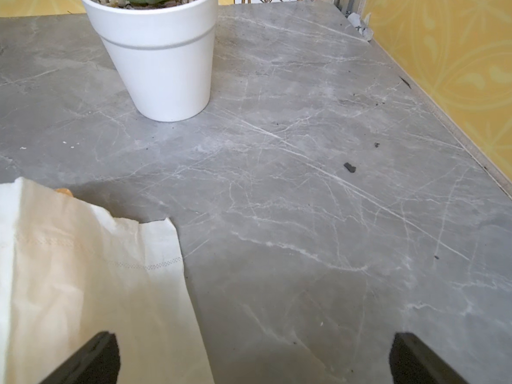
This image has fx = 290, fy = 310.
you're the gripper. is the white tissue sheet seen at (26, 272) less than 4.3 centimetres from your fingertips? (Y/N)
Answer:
N.
